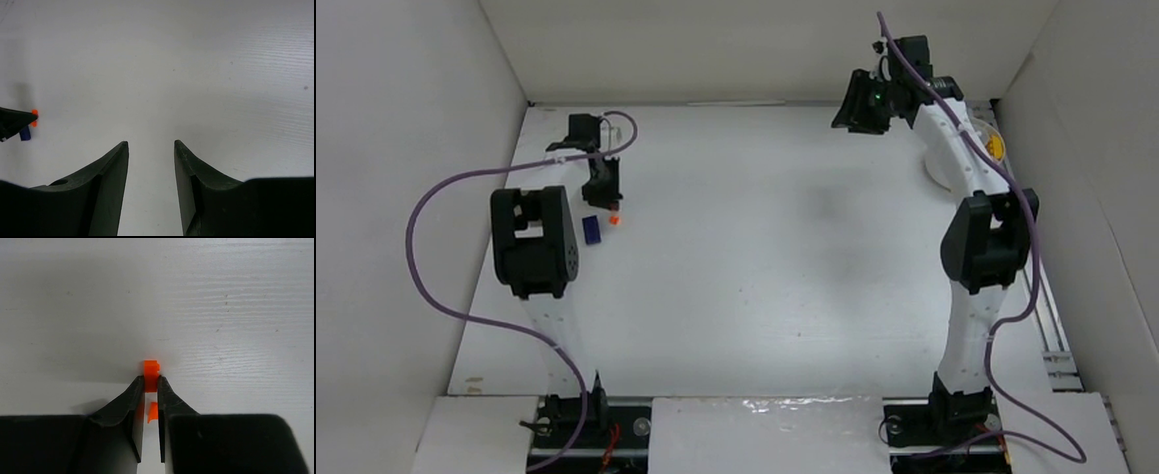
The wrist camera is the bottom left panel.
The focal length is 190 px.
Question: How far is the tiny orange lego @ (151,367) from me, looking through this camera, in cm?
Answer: 14.3 cm

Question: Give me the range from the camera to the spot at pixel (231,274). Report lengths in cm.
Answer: 11.8 cm

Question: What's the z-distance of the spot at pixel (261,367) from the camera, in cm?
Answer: 14.9 cm

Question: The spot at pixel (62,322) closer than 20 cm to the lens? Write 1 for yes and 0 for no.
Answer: 1

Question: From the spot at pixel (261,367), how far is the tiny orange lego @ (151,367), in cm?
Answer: 8.6 cm

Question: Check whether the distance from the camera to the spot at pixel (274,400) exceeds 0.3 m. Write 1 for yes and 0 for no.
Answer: 0

